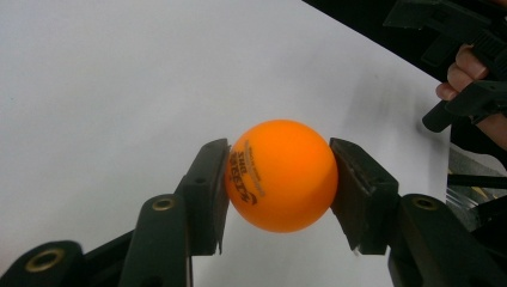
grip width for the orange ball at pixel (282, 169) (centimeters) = 3.4
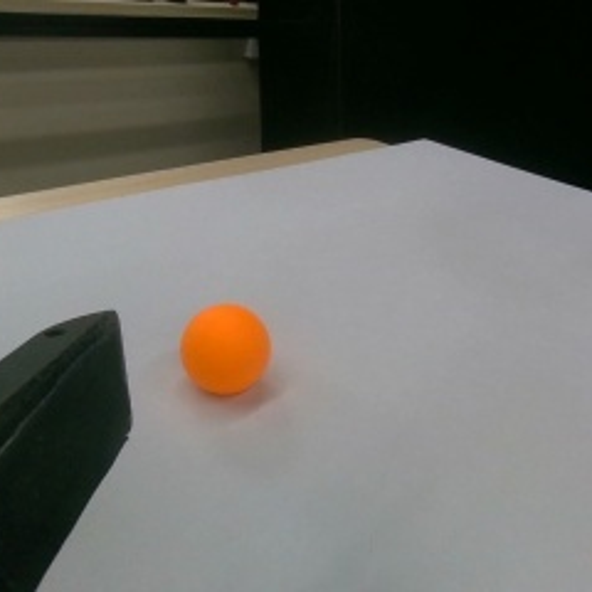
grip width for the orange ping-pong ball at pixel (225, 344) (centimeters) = 3.9
